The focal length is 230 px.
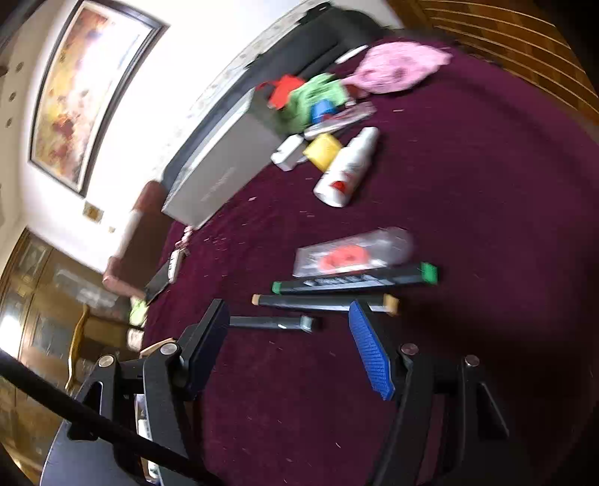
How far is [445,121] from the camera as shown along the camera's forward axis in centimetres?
16.4

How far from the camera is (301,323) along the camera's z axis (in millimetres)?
178

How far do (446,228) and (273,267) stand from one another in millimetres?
180

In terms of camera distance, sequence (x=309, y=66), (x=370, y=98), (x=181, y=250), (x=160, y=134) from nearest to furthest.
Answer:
(x=370, y=98)
(x=181, y=250)
(x=309, y=66)
(x=160, y=134)

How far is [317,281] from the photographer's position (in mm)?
186

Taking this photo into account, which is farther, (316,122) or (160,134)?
(160,134)

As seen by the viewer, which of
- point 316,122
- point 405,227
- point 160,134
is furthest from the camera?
point 160,134

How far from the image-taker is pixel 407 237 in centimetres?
14.6

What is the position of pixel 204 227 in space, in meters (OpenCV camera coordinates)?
(-0.179, -0.039, 0.473)

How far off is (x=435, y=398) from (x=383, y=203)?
0.159 meters

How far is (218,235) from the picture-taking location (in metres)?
0.402

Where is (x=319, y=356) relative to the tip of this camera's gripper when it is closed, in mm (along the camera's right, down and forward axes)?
(24, 51, 37)

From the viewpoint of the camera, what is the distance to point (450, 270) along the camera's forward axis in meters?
0.124

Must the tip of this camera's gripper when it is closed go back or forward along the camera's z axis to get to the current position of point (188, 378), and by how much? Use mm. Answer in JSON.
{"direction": "back", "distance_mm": 67}

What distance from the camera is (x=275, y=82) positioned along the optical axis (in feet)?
3.366

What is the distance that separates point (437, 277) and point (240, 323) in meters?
0.193

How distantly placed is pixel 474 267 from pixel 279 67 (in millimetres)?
1345

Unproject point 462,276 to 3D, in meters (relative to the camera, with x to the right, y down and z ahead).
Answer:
(0.112, 0.019, 0.117)

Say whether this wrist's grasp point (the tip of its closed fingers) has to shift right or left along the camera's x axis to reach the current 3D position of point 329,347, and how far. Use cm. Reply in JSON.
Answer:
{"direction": "right", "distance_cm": 3.1}

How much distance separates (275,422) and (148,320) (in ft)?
1.673

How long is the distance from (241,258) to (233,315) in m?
0.081

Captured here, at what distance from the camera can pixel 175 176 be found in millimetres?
1447

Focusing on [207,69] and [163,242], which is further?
[163,242]

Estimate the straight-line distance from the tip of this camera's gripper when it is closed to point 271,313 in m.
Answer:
0.103

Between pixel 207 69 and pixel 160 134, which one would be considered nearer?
pixel 207 69

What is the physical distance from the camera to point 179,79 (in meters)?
1.109

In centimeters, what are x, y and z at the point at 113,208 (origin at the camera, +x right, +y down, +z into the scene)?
(-175.4, -38.3, 181.9)
